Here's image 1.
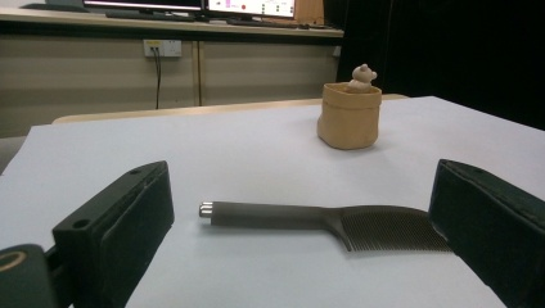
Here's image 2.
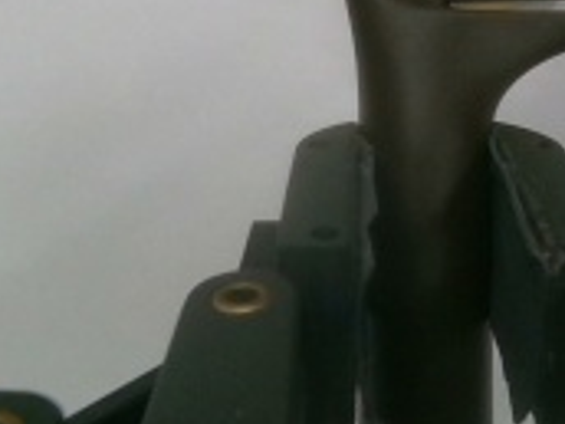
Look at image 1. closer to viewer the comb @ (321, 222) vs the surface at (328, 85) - the comb @ (321, 222)
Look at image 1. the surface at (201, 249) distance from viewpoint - 204 mm
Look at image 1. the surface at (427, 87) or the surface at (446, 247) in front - the surface at (446, 247)
